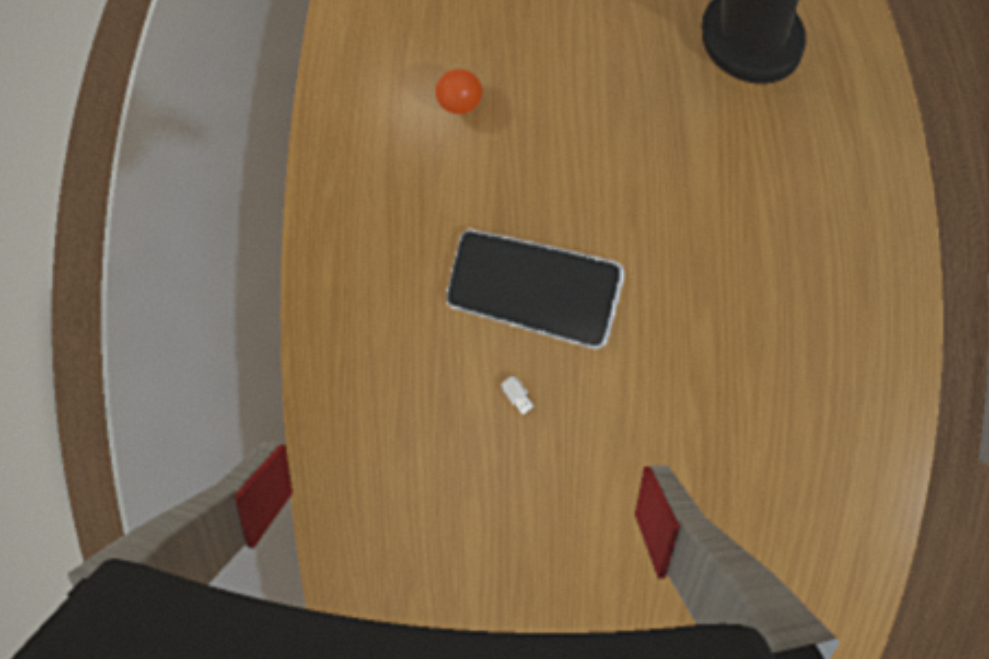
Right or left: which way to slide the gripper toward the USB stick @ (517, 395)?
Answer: right
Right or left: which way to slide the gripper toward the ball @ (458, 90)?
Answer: left
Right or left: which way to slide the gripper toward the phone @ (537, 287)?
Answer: right
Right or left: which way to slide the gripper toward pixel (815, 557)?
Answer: right
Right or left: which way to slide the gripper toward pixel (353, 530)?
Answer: left
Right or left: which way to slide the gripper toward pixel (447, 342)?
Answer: left
